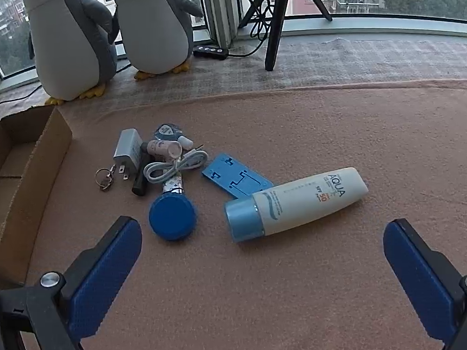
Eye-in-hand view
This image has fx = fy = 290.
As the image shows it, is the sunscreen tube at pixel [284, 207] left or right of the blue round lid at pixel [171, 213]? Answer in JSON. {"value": "right"}
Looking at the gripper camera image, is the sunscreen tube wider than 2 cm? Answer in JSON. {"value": true}
